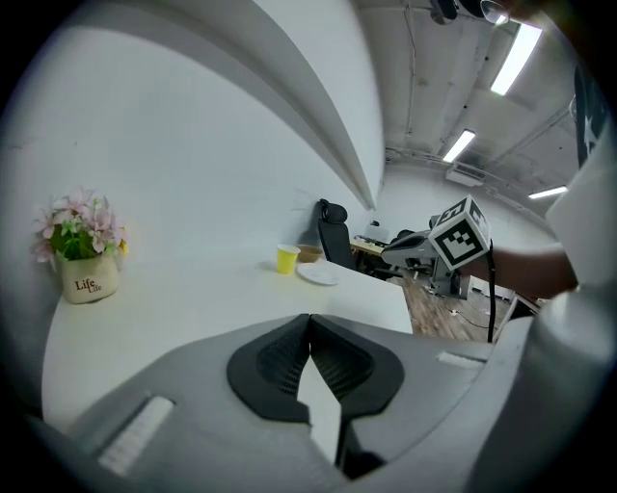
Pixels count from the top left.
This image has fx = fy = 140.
Operator: What depth would a depth sensor at the camera report for the spot at pixel <327, 123>? Measure in inches. Just the number.
Robot: 27.3
Operator: please estimate depth for the spot at pixel <382, 155>
Measure in inches. Just the number.
Robot: 104.0
Operator: Depth reading at the spot at pixel <307, 276>? Measure in inches. Just the number.
Robot: 17.1
Operator: is the spot at pixel <319, 182> closer than 19 inches to the camera
Robot: no
Operator: Which would the camera see as farther away: the spot at pixel <351, 138> or the spot at pixel <411, 179>?
Robot: spot at pixel <411, 179>
Operator: Camera distance of the spot at pixel <266, 348>? Measure in inches. Just the number.
Robot: 2.5
